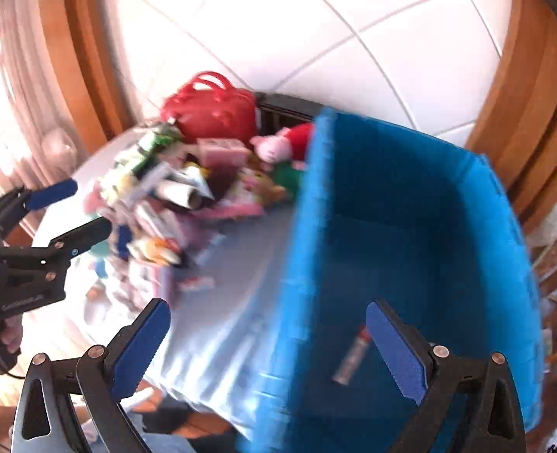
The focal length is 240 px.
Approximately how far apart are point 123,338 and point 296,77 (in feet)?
2.51

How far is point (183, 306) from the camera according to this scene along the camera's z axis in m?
0.48

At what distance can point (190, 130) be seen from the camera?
587 millimetres

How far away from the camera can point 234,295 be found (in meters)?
0.50

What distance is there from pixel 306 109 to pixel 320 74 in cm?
12.5

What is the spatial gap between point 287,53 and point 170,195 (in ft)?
1.75

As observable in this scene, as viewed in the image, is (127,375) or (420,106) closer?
(127,375)

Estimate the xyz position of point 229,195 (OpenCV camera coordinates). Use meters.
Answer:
(-0.104, -0.065, 0.495)

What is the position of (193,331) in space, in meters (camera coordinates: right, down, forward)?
(-0.182, 0.226, 0.452)

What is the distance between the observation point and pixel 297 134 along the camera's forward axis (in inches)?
22.57

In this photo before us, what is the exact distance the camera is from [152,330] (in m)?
0.08

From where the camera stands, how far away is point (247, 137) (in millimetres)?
653

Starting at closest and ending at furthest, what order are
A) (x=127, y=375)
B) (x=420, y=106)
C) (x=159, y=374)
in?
(x=127, y=375) → (x=159, y=374) → (x=420, y=106)

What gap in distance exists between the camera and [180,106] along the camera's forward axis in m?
0.58

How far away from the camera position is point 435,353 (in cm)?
6.3

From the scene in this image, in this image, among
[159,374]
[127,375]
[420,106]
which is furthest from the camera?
[420,106]

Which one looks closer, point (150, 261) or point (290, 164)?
point (150, 261)

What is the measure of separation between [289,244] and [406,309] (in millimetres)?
311

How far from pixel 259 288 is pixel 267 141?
0.35 metres

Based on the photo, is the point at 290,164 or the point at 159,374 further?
the point at 290,164

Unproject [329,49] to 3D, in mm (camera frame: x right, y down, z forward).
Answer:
(148, -503, 526)

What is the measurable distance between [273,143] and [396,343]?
1.763ft

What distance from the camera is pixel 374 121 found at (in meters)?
0.30
